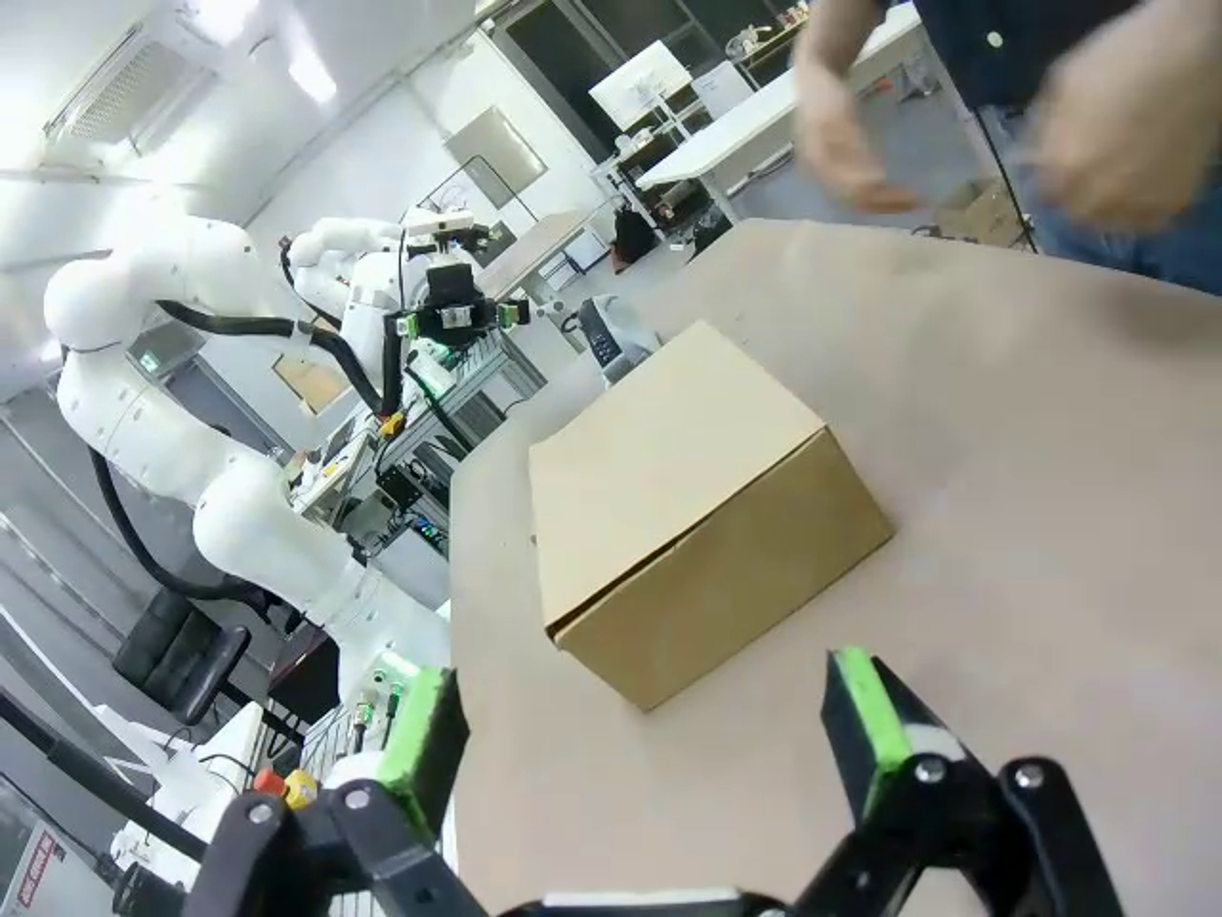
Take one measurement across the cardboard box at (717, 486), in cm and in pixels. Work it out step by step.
True size ≈ 17.9 cm
Edge pixels: (544, 617), (813, 415)
Size in pixels = √((813 - 544)² + (617 - 415)²) = 336 px
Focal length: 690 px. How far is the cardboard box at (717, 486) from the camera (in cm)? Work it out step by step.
Distance from the camera = focal length × true size / size in pixels = 690 × 17.9 / 336 = 36.8 cm
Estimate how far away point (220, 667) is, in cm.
218.6
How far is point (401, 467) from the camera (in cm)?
230.1
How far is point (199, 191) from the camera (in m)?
3.83
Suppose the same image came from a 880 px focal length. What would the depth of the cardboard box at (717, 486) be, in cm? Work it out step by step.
Distance from the camera = focal length × true size / size in pixels = 880 × 17.9 / 336 = 46.9 cm
